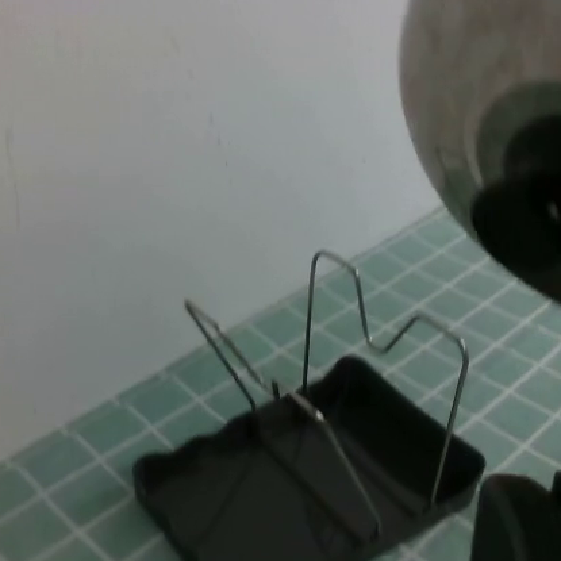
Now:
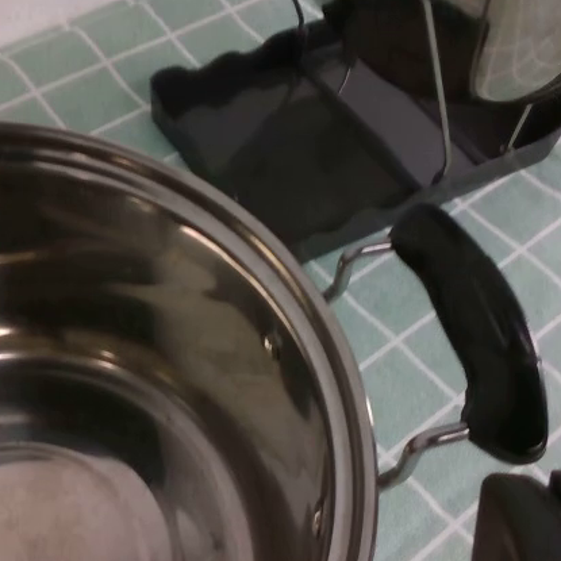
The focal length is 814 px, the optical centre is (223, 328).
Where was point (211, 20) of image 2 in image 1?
[183, 408]
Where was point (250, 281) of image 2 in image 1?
out of view
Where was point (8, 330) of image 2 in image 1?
out of view
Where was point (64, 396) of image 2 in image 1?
out of view
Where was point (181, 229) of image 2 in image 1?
out of view
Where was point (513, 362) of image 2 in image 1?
out of view
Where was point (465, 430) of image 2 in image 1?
out of view
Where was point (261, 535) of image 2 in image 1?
out of view
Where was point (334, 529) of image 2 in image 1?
out of view
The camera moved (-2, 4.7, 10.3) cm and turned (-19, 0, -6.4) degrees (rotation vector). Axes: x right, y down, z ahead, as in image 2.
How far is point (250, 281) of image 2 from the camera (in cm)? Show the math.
In image 1: out of view, so can't triangulate
Depth ≈ 27.0 cm
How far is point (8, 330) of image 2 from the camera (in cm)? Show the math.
In image 1: out of view, so can't triangulate
Depth ≈ 34.7 cm
